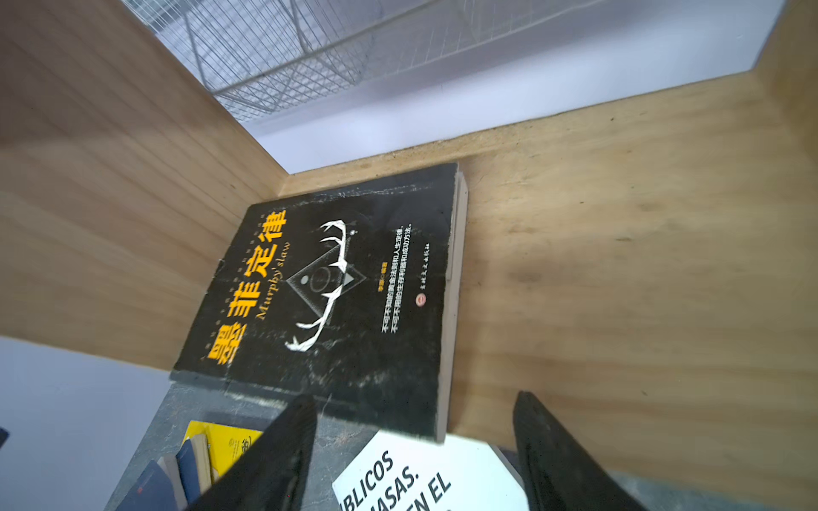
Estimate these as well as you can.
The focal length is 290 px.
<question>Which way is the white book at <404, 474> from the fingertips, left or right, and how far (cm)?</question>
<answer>left 0.7 cm</answer>
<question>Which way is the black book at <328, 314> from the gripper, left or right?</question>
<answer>left</answer>
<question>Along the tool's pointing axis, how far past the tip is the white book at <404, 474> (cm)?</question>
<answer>~9.8 cm</answer>
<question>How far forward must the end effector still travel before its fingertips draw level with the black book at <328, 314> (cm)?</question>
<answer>~8.0 cm</answer>
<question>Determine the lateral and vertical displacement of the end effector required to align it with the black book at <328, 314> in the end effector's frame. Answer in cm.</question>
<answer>left 5.1 cm, down 2.8 cm</answer>
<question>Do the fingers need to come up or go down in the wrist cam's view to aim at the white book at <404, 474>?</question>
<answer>down</answer>
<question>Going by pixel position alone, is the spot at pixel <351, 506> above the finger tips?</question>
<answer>no</answer>
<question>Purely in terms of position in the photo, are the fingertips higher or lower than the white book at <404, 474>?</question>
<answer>higher</answer>
